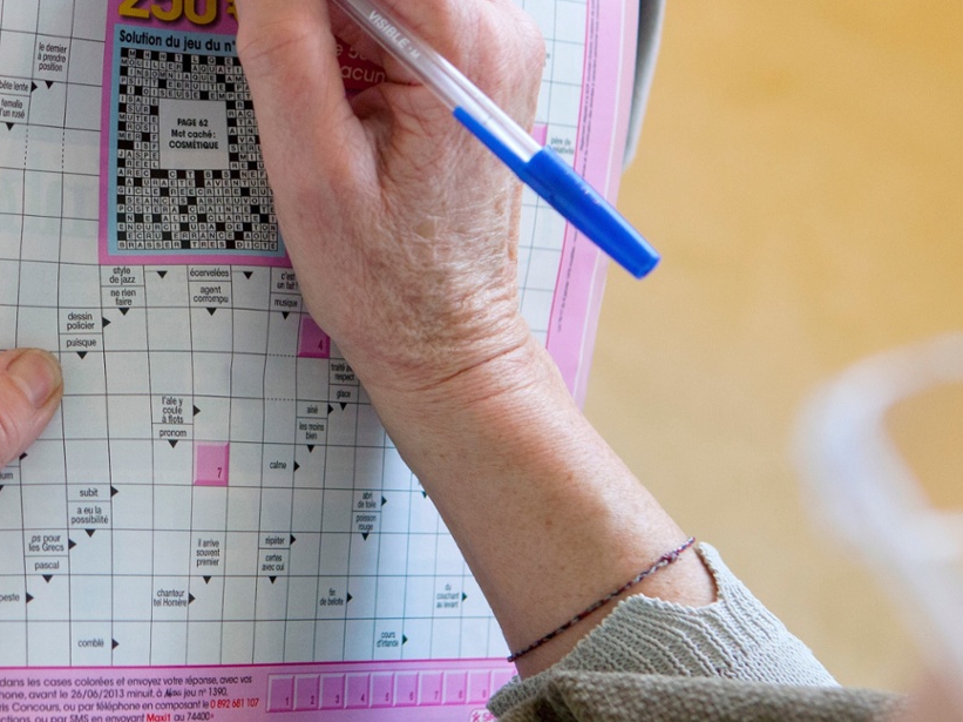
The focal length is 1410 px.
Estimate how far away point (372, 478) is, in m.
0.471
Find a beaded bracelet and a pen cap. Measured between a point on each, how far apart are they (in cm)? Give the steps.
Beaded bracelet: at (605, 600), depth ≈ 41.9 cm
Pen cap: at (589, 214), depth ≈ 38.4 cm
Offset across the image ≈ 11.2 cm
Depth offset = 41.9 − 38.4 = 3.5 cm
Distance = √(offset across the image² + depth offset²) = √(11.2² + 3.5²) = 11.7 cm
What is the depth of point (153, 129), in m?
0.440
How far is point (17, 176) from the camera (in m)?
0.426
